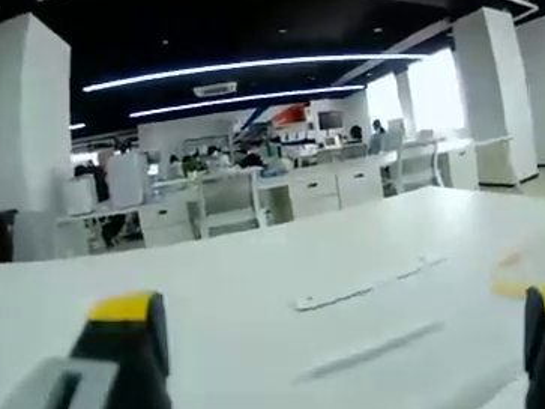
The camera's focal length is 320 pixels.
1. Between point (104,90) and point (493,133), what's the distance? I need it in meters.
6.47
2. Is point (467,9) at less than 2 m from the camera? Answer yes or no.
No.
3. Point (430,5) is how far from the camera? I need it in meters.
3.37
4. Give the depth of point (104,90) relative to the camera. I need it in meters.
4.85
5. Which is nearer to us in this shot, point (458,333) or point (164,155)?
point (458,333)
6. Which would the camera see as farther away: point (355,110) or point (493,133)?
point (355,110)
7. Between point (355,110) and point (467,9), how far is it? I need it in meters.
2.78
